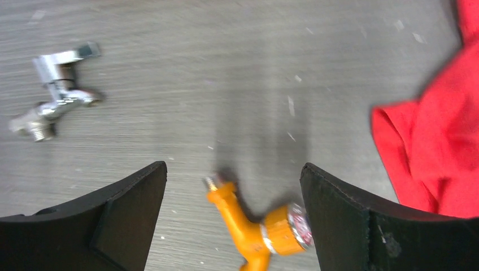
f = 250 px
For a viewer looking at a mirror reflection of this photo, which item sits on the right-hand side, the blurred orange faucet at pixel [254, 225] or the silver faucet at pixel [56, 96]? -> The silver faucet.
Coming at the blurred orange faucet at pixel [254, 225] from the same side as the silver faucet at pixel [56, 96]: is that the right or left in the camera image? -> Left.
